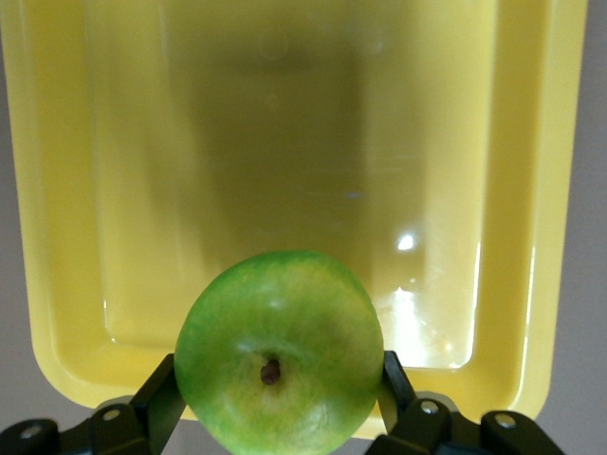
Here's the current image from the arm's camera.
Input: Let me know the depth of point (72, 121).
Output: The depth is 19.5 centimeters.
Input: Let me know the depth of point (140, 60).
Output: The depth is 19.5 centimeters.
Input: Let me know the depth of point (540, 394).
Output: The depth is 16.2 centimeters.
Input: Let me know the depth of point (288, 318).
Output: The depth is 11.6 centimeters.
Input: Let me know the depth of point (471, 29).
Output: The depth is 17.0 centimeters.
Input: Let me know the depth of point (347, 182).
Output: The depth is 18.7 centimeters.
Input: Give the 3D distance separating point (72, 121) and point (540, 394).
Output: The distance is about 26.6 centimeters.
